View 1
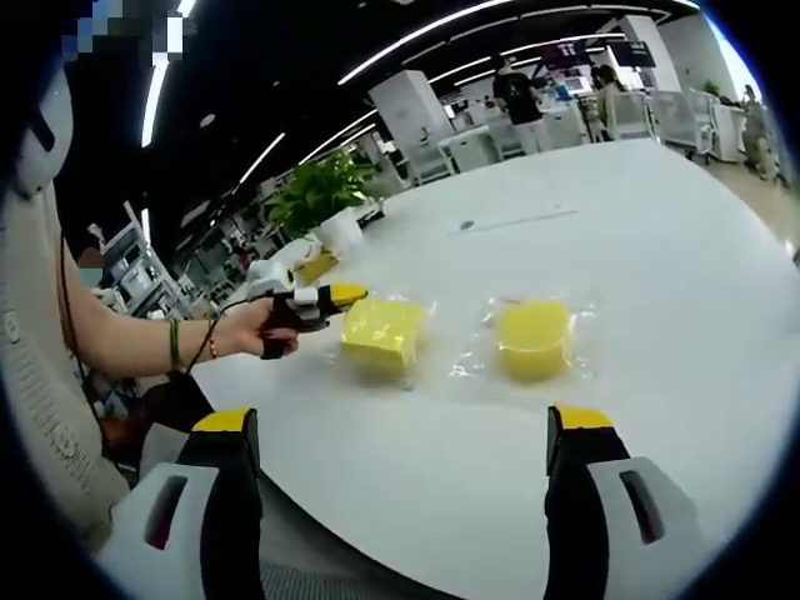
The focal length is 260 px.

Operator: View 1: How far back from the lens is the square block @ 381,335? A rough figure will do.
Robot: 304 mm.
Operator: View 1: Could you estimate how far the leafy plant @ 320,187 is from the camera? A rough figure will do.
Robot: 737 mm.
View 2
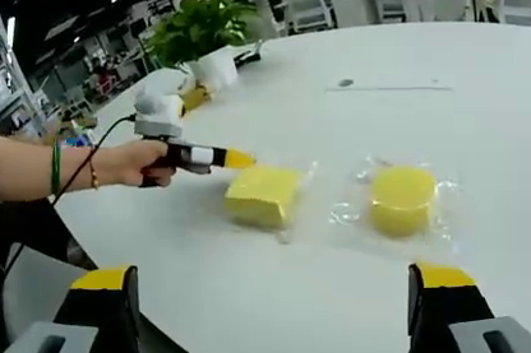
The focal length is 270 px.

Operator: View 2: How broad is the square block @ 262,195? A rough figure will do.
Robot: 89 mm.
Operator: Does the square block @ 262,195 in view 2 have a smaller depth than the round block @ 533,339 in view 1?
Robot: No.
